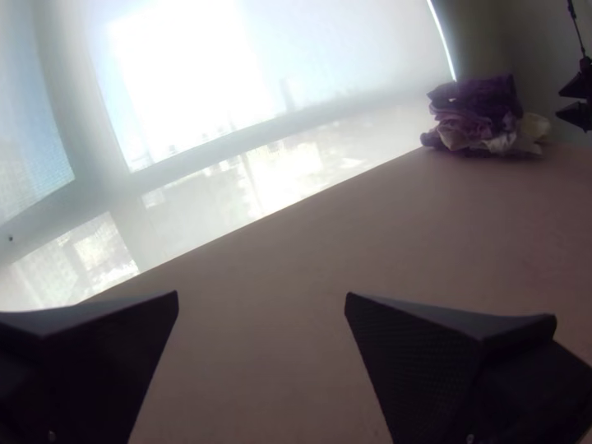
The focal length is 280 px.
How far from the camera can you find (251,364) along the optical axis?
0.759 feet

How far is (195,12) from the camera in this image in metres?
0.54

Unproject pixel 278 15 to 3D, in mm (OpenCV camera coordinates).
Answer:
(-29, -566, 627)

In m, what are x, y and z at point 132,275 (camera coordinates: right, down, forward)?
(-0.406, 0.134, 0.619)

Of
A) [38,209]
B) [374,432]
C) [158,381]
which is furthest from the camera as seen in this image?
[38,209]

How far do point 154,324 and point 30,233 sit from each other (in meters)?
0.71

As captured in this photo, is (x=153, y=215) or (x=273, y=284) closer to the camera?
(x=273, y=284)

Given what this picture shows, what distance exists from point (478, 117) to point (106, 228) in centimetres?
91.0

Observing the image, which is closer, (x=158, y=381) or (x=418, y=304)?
(x=418, y=304)

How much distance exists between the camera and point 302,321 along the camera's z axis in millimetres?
271

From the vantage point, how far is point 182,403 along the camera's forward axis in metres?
0.20

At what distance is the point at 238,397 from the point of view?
0.651 feet

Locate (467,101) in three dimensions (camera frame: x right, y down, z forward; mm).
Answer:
(408, -277, 531)

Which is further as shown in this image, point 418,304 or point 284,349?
point 284,349

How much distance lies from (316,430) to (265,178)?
0.62 m

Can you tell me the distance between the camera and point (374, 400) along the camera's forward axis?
17.0cm

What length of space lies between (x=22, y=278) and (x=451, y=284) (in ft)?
2.95

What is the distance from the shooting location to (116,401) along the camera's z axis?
54 millimetres

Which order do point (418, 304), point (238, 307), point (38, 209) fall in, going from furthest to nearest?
point (38, 209) → point (238, 307) → point (418, 304)

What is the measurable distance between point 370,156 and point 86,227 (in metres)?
0.82

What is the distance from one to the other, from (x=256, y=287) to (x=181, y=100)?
48.7 cm

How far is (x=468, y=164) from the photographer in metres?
0.54

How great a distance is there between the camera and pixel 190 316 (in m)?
0.32
